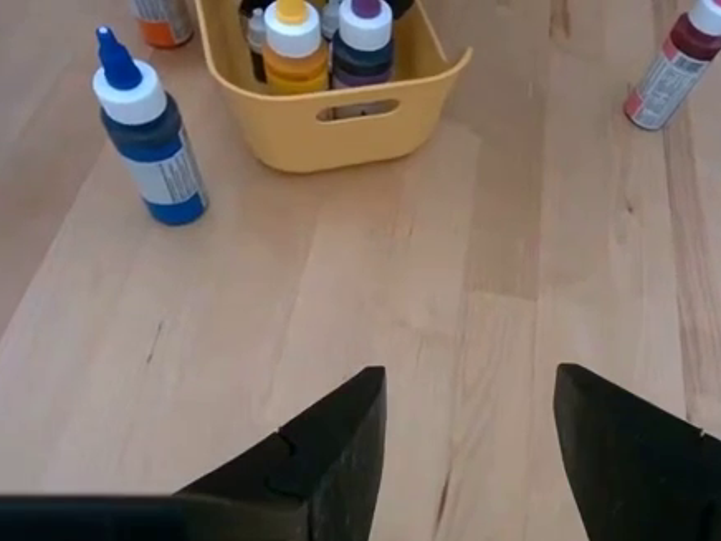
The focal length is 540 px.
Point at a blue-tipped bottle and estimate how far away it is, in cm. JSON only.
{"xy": [141, 111], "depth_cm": 24.2}
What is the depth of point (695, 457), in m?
0.068
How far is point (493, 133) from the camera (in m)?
0.384
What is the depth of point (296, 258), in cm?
31.8
